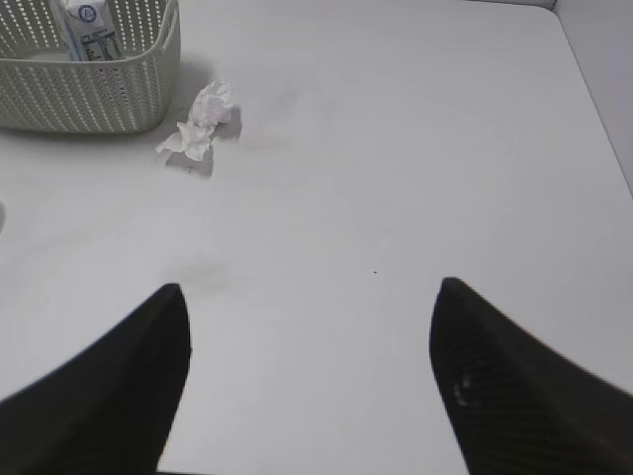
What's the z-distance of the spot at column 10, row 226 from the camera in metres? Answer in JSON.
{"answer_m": 0.403}

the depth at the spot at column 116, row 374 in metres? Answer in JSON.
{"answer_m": 0.081}

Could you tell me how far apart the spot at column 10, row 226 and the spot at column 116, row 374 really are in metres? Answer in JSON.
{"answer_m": 0.391}

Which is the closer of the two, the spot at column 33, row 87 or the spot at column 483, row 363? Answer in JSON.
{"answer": "spot at column 483, row 363"}

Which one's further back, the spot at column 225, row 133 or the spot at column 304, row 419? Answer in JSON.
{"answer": "spot at column 225, row 133"}

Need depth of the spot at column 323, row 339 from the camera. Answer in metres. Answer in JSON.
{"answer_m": 0.355}

